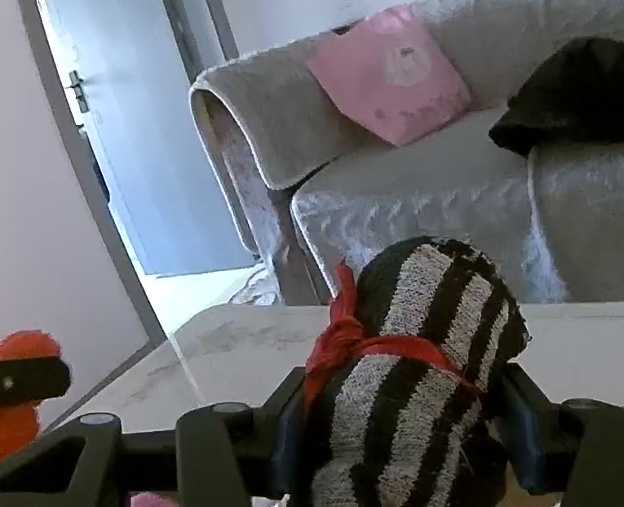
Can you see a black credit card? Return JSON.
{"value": false}
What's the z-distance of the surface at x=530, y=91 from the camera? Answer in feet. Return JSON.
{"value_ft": 3.9}
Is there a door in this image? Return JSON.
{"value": true}
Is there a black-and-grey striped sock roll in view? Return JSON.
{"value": true}
